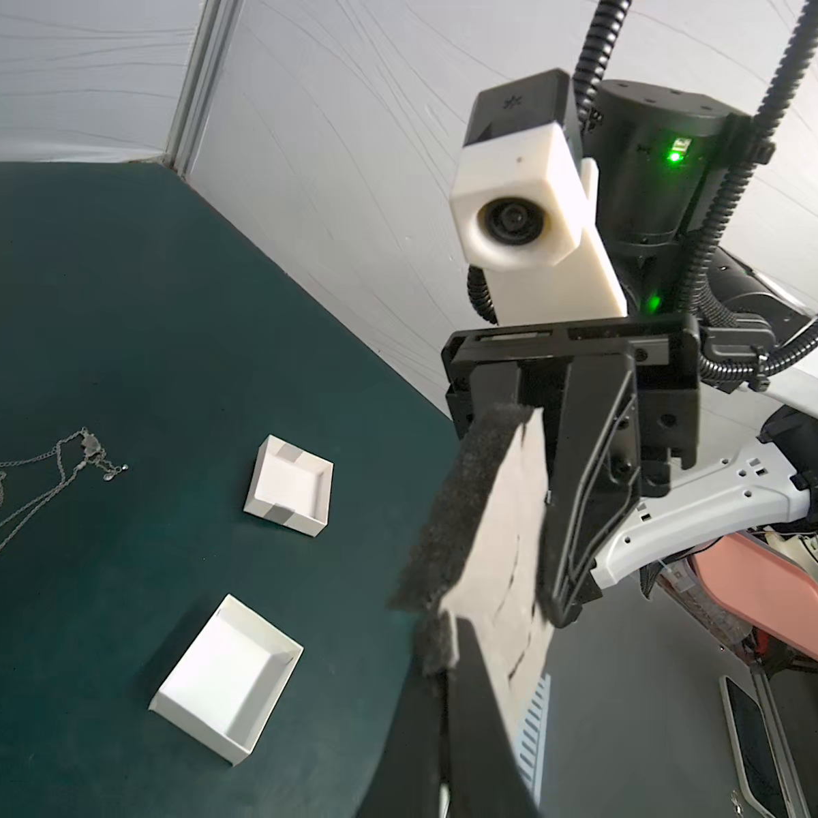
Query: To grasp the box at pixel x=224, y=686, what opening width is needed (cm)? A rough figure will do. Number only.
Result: 8
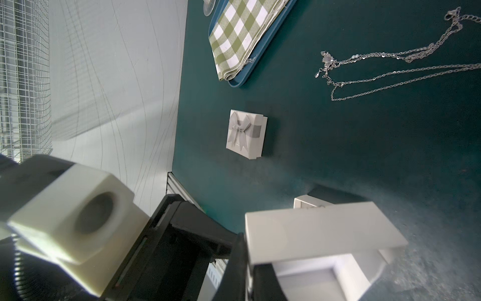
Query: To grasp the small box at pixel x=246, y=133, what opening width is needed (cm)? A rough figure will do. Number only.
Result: 7
